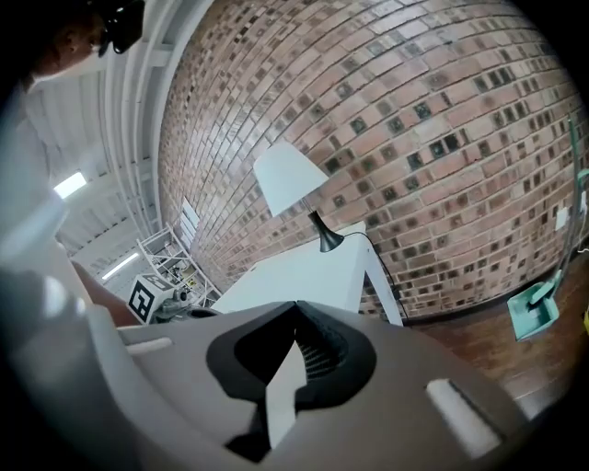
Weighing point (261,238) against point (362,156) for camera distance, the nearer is point (362,156).
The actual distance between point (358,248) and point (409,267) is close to 34 cm.
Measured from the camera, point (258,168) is 39 cm away.
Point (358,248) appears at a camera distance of 36 cm.
